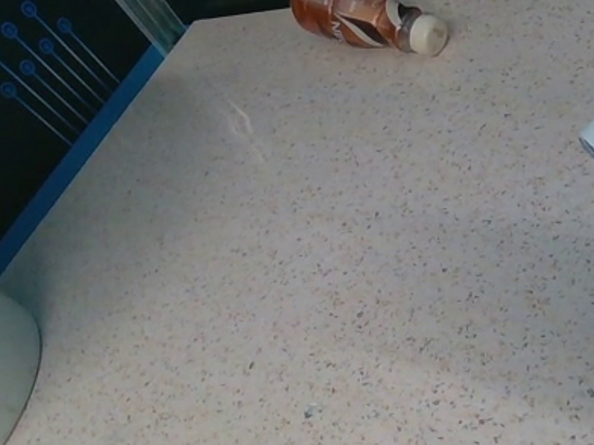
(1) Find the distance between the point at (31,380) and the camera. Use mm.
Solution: around 525mm
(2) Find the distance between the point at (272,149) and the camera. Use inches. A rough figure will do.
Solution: around 22in
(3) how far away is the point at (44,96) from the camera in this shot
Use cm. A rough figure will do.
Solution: around 77cm
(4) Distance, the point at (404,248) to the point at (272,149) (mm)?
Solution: around 197mm
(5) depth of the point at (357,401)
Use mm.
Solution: around 353mm
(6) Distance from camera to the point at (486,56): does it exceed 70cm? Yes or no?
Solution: no
